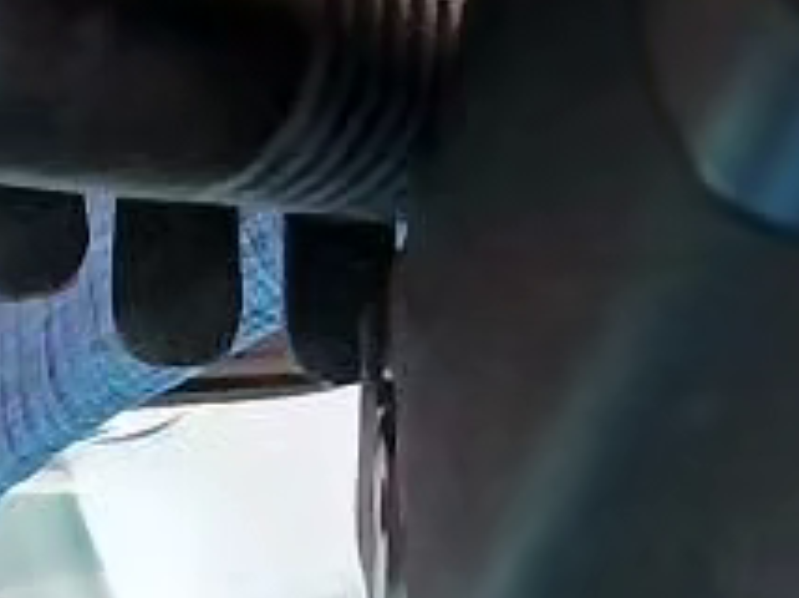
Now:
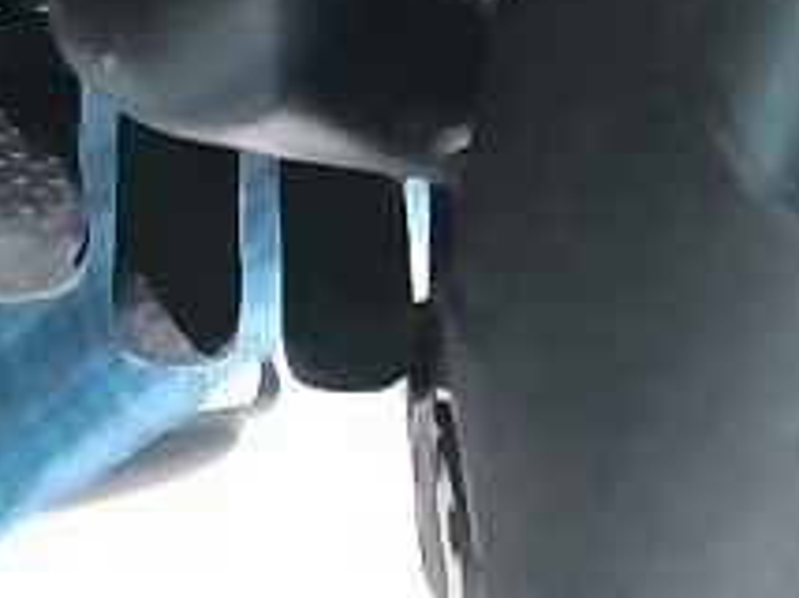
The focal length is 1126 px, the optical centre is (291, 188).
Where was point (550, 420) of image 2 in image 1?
on the gripper
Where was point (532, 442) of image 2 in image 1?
on the gripper
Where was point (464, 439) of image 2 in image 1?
on the gripper
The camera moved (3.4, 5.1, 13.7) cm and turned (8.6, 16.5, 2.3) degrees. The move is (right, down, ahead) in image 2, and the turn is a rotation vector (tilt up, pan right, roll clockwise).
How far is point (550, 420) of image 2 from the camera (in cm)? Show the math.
In image 1: it moves with the camera, so can't triangulate
Depth by eye ≈ 6.7 cm
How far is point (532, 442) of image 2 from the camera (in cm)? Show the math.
In image 1: it moves with the camera, so can't triangulate
Depth by eye ≈ 6.9 cm
